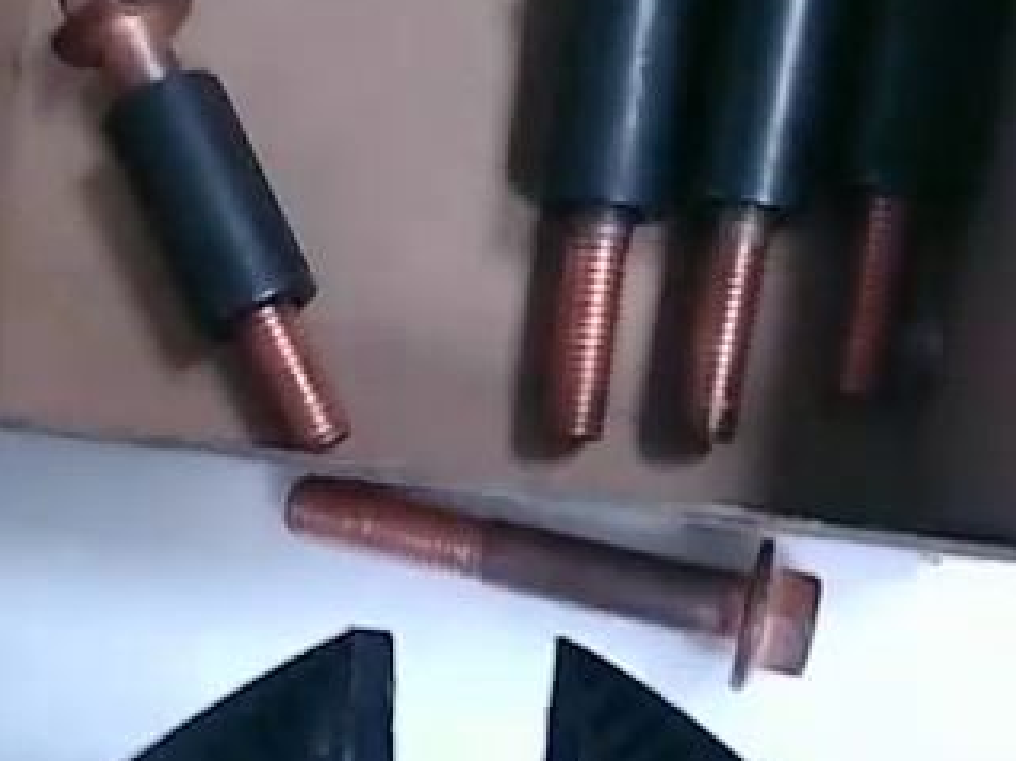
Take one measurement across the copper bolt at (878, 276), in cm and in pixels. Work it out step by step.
Physical span ≈ 2.6 cm
Opposite edges: (861, 399), (889, 200)
Span in the image = sqrt((889 - 861)^2 + (399 - 200)^2) = 201 px
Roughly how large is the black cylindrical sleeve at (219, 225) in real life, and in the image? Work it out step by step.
Physical span ≈ 3.2 cm
Opposite edges: (152, 84), (257, 304)
Span in the image = sqrt((257 - 152)^2 + (304 - 84)^2) = 244 px
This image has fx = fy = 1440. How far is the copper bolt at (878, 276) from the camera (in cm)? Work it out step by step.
Distance from the camera = focal length * physical span / span in the image = 1440 * 2.6 / 201 = 18.6 cm
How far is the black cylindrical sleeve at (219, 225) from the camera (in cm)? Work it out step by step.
Distance from the camera = focal length * physical span / span in the image = 1440 * 3.2 / 244 = 18.9 cm
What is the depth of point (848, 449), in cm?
19.7
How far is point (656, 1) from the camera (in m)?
0.185
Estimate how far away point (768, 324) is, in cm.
19.9
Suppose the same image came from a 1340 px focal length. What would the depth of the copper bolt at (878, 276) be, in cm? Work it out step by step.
Distance from the camera = focal length * physical span / span in the image = 1340 * 2.6 / 201 = 17.3 cm
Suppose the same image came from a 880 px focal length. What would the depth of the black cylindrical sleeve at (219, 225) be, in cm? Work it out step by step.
Distance from the camera = focal length * physical span / span in the image = 880 * 3.2 / 244 = 11.5 cm
